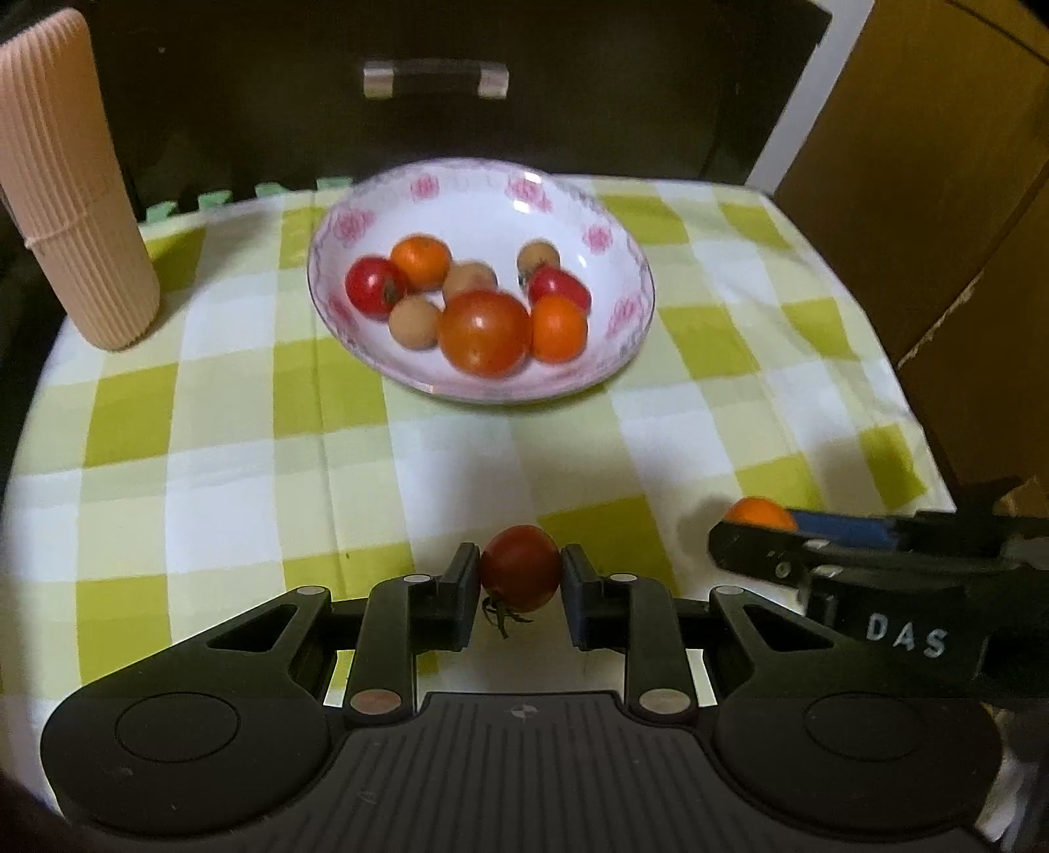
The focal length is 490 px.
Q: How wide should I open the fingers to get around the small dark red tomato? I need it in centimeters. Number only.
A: 2.6
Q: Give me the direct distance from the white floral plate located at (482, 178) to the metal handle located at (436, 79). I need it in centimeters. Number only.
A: 7.5
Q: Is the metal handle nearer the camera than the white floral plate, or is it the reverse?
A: metal handle
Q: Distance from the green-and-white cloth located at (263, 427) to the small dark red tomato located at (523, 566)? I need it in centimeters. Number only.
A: 14.5
